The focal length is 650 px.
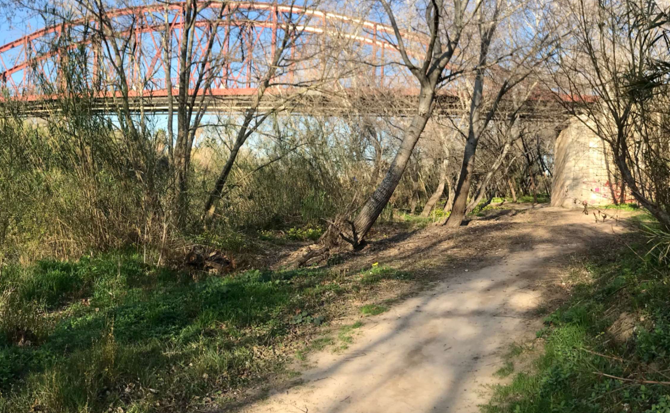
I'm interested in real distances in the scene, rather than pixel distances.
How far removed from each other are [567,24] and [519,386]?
7647mm

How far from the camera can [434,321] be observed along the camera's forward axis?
671cm

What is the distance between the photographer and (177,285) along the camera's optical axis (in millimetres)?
8196

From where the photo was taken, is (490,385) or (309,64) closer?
(490,385)

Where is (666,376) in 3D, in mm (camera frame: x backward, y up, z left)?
(-4199, -994, -1930)

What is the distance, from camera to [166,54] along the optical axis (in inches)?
459

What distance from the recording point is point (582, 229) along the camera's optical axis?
1195 cm

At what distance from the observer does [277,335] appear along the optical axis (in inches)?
256

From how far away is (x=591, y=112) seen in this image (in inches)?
230

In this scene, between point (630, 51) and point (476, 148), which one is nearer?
point (630, 51)

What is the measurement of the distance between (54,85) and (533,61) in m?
9.55

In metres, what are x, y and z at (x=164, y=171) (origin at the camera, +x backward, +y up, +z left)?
(-9.92, 0.55, 2.66)

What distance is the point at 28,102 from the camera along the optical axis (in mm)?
9969

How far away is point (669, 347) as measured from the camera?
4.46m

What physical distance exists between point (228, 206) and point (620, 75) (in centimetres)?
939

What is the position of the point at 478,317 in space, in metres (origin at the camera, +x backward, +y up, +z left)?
(-6.76, -1.09, -1.39)

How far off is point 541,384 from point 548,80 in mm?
10355

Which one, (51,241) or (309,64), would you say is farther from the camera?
(309,64)

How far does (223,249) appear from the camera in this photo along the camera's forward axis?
1054cm

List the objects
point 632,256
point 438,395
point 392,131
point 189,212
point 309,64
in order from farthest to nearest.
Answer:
point 392,131 > point 309,64 > point 189,212 > point 632,256 > point 438,395

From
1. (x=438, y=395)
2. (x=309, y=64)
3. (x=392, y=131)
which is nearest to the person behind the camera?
(x=438, y=395)

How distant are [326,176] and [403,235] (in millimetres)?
2843

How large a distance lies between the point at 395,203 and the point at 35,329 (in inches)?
602
